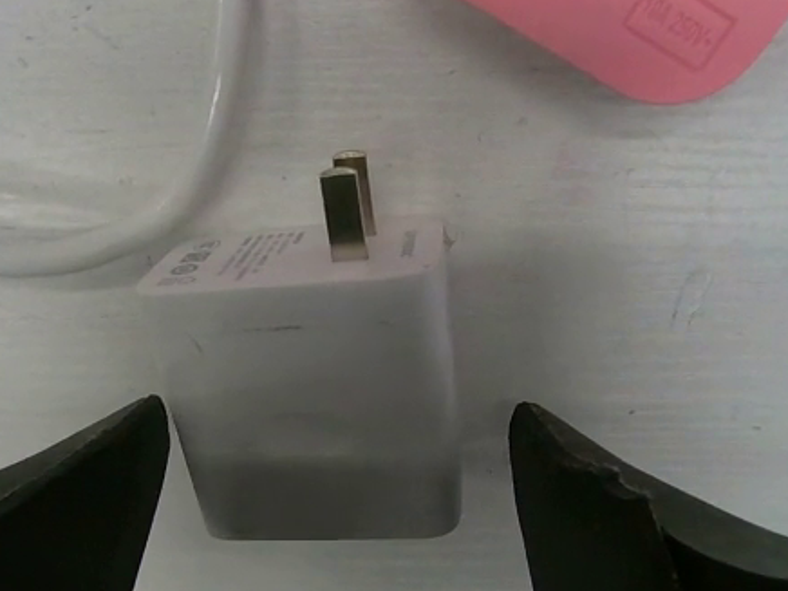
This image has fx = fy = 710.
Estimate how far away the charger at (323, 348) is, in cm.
12.4
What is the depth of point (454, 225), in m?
0.141
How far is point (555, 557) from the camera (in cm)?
11.5
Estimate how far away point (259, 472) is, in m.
0.134
